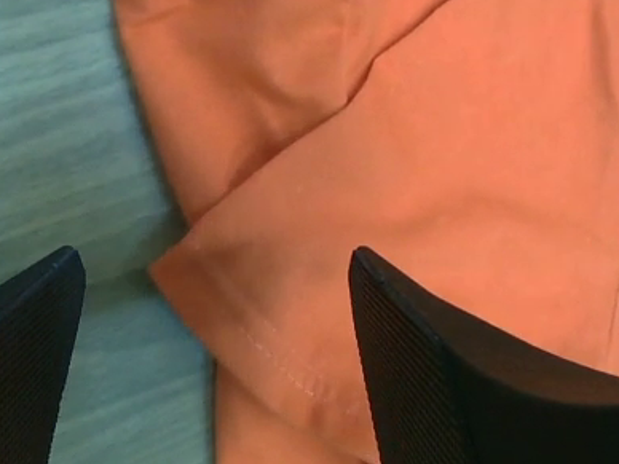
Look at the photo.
How far from the camera would you say the orange t-shirt near x=442, y=62 is (millimeters)? A rough figure will do. -> 190
Please tell me whether the surface at x=212, y=133 or the surface at x=552, y=257 is farther from the camera. -> surface at x=552, y=257
The orange t-shirt near x=442, y=62 and the surface at x=168, y=78: distance (millimeters)? A rough figure will do. -> 83
Guess how far the surface at x=211, y=302 is from the lens. Give it in millimeters. A rough figure will do. -> 171
How far into the scene is the surface at x=163, y=209, counting from the camera (millimeters)? A rough figure will do. -> 177
